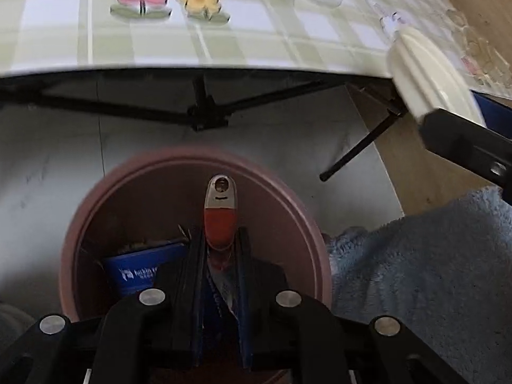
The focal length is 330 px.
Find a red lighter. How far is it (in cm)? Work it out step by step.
Pixel: (219, 218)
Endpoints: (203, 213), (237, 213)
Size in the image = 237 − 203 = 34 px
Actual size ≈ 1.3 cm
Depth = focal length × actual size ÷ size in the image = 330 × 1.3 ÷ 34 = 12.6 cm
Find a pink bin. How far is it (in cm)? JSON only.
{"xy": [125, 202], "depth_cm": 32.6}
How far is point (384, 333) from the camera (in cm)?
6.0
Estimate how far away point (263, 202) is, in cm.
35.7
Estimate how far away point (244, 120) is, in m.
0.815
